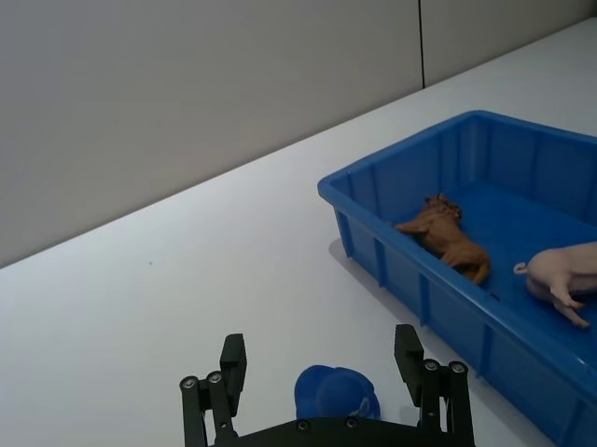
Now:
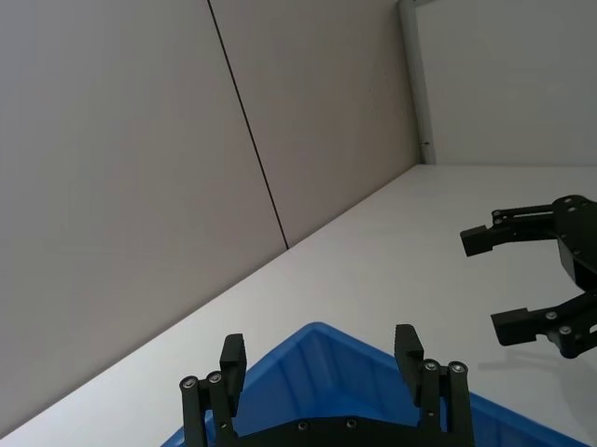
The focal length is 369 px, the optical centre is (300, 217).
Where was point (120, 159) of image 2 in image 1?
out of view
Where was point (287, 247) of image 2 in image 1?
[424, 86]
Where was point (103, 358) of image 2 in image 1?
[252, 149]
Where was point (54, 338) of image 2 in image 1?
[219, 119]
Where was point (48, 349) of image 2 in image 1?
[214, 127]
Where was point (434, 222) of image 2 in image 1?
out of view
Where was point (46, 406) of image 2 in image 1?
[210, 175]
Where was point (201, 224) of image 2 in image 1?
[349, 40]
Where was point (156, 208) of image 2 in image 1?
[313, 12]
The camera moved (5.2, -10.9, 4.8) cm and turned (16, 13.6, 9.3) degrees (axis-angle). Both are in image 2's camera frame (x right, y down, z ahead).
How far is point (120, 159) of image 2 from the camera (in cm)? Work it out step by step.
Same point in image 1: out of view, so can't triangulate
Depth by eye ~ 45.1 cm
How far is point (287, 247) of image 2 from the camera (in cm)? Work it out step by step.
Same point in image 1: (424, 86)
Lens distortion: small
With the camera's turn undone = (424, 86) rotated by (-16, -13.6, -9.3) degrees = (315, 188)
Parallax in y = 188 - 247 = -59 px
Pixels from centre = 188 - 217 = -29 px
Depth = (focal length * move down - pixels from centre * move ahead) / parallax = (369 * (-10.9) - (-29) * 4.8) / (-59) = (-4022.1 - (-139.2)) / (-59) = -3882.9 / (-59) = 65.8 cm
